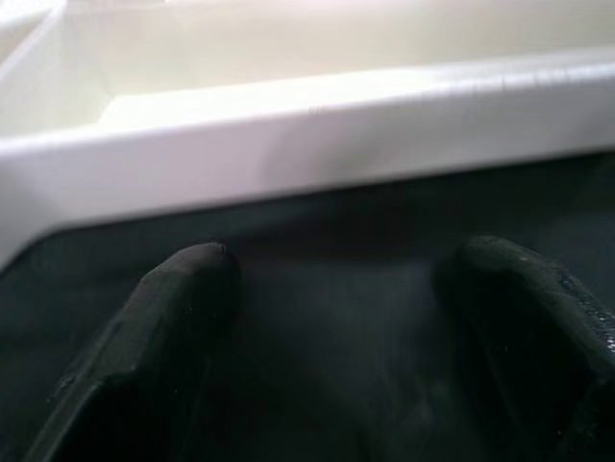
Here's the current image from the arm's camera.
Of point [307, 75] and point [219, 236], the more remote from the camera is point [307, 75].
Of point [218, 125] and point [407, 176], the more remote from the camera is point [407, 176].
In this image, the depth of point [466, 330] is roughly 9.2 cm.
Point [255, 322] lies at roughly 9.2 cm from the camera.
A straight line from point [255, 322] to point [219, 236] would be 2.7 cm long.
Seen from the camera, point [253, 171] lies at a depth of 9.8 cm.
